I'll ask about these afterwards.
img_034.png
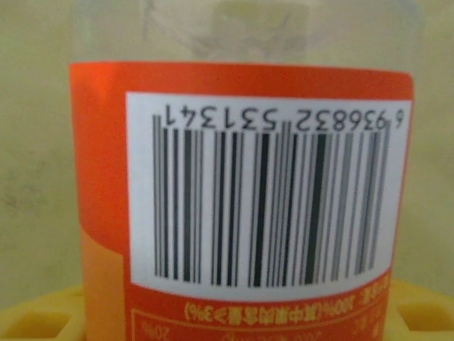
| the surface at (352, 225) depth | 5 cm |
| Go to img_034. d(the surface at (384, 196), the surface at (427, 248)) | 20 cm |
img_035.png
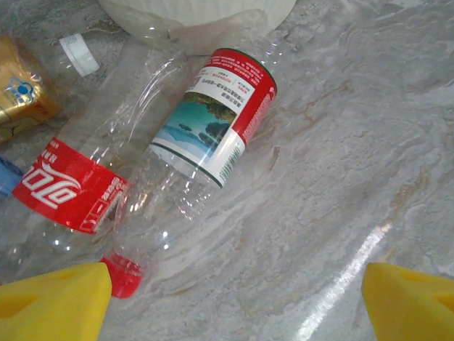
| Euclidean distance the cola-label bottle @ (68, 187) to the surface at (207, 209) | 11 cm |
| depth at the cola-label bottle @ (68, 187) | 18 cm |
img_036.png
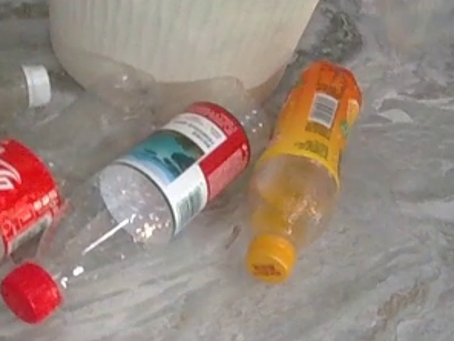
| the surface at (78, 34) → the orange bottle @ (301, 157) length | 20 cm |
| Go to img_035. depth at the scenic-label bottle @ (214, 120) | 19 cm |
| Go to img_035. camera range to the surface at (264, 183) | 25 cm |
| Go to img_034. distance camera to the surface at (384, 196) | 6 cm |
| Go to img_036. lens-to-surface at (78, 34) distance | 46 cm |
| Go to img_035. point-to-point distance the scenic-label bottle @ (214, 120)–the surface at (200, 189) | 5 cm |
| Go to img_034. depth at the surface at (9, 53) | 11 cm |
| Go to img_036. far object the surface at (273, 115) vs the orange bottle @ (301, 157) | the surface at (273, 115) |
